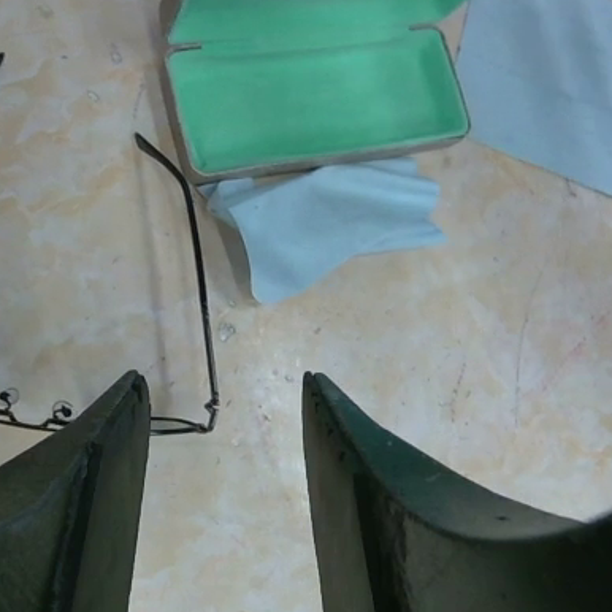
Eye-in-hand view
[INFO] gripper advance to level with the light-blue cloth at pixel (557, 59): 0.283 m
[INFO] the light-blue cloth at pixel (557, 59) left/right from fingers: 0.203 m right
